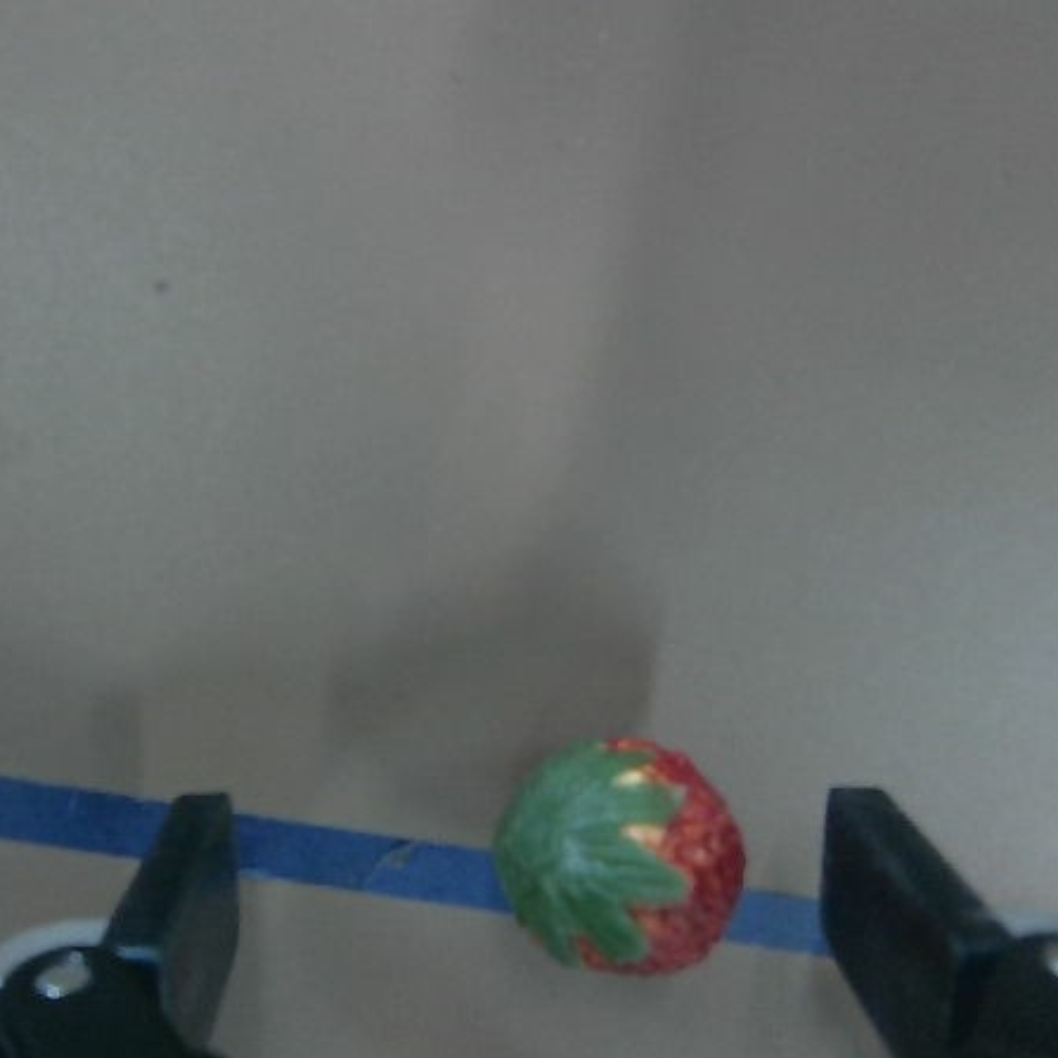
I'd like the distance from the camera to the strawberry. Give it in mm. Roughly is fine. Don't use digits.
one hundred thirty-seven millimetres

narrower than 20 millimetres, the strawberry?
no

